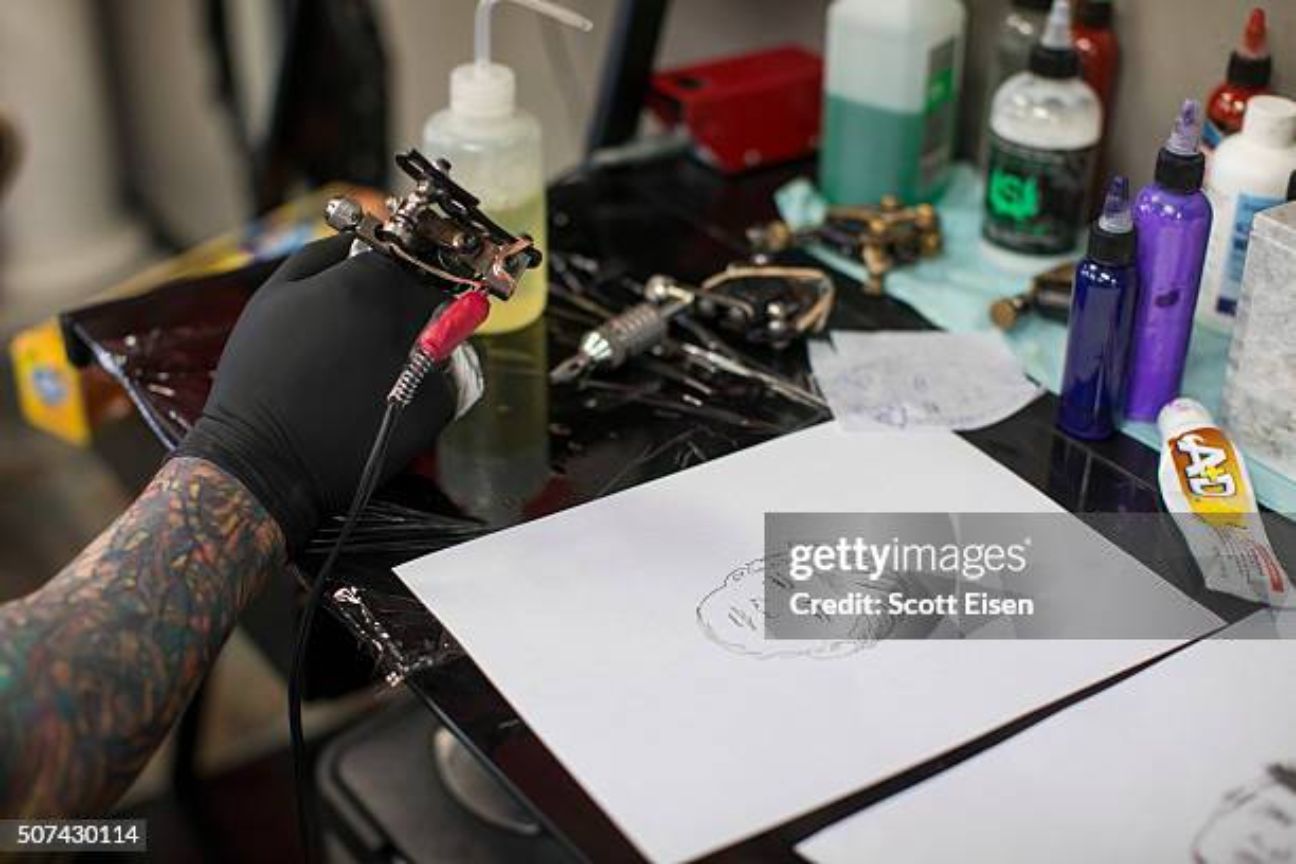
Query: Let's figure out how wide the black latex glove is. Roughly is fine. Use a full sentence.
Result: The physical width of the black latex glove comes out to 93 mm.
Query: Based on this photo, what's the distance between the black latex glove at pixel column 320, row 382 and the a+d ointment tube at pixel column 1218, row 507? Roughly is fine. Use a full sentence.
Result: Going straight from the black latex glove at pixel column 320, row 382 to the a+d ointment tube at pixel column 1218, row 507 covers 374 mm.
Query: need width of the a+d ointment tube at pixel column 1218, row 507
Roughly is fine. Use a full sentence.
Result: The width of the a+d ointment tube at pixel column 1218, row 507 is 33 mm.
